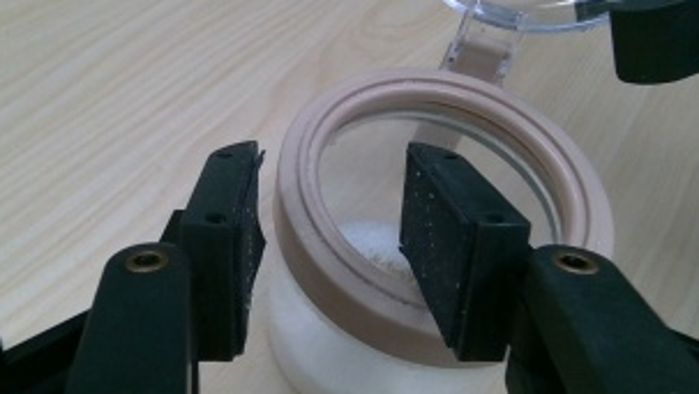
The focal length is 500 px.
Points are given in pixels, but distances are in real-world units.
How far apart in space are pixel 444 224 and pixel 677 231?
0.694 ft

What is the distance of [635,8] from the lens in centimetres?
11.8

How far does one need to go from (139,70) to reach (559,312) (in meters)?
0.249

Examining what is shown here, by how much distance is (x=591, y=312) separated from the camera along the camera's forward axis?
2.56 inches

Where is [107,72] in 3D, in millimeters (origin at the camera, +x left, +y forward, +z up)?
(128, 252, 66)

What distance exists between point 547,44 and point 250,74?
0.613 feet

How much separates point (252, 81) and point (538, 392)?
0.742 ft

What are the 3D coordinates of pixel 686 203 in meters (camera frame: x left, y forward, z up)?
(-0.162, 0.260, -0.003)

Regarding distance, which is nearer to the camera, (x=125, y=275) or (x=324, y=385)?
(x=125, y=275)

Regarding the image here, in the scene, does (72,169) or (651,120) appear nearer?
(72,169)

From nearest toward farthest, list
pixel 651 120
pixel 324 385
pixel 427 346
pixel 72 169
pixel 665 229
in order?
pixel 427 346 → pixel 324 385 → pixel 72 169 → pixel 665 229 → pixel 651 120

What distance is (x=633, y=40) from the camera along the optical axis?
0.398 ft

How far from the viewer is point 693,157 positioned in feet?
0.919

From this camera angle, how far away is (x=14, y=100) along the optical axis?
0.231 m

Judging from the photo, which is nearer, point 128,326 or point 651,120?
point 128,326

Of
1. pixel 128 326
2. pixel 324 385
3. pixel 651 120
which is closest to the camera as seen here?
pixel 128 326

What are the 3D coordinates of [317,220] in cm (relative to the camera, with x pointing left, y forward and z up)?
(0.7, 10.2, -0.5)

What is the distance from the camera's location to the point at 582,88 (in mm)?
301

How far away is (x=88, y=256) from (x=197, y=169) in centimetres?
6.0

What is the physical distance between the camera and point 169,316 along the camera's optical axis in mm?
61

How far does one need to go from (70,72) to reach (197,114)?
0.244 ft

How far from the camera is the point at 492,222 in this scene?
0.258 ft

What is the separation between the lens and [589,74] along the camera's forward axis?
31.0cm
